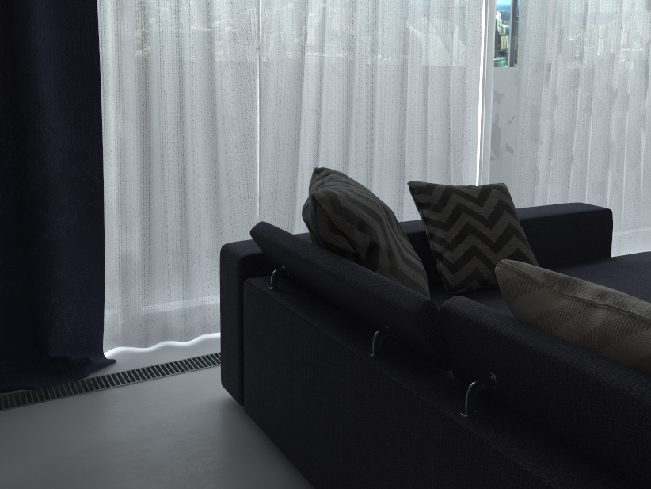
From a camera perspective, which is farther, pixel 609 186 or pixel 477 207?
pixel 609 186

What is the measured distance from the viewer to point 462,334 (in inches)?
51.3

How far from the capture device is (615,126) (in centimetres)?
364

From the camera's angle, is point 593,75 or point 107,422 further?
point 593,75

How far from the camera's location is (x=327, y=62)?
2826mm

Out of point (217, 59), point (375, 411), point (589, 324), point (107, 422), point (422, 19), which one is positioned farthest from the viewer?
point (422, 19)

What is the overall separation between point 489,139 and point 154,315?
1.78 m

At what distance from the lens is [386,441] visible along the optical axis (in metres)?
1.45

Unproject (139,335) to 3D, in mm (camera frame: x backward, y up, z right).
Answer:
(-2669, -331, -683)

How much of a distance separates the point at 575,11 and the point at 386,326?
2476 millimetres

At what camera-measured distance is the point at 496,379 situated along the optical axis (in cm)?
126

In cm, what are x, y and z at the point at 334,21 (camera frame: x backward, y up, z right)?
(-279, 91, 4)

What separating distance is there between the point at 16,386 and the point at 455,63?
217cm

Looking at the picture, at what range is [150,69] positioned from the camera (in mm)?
2424

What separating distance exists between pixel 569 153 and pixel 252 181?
1.68m

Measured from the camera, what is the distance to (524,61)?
3.22 meters

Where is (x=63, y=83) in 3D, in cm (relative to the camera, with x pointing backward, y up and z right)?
(-229, 53, -86)

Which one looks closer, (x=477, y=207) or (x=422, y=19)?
(x=477, y=207)

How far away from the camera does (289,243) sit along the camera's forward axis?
1834mm

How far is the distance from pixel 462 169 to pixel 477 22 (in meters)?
0.68

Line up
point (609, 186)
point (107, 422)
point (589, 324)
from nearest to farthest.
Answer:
point (589, 324) → point (107, 422) → point (609, 186)

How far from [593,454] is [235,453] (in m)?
1.14

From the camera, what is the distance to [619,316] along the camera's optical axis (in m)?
1.06
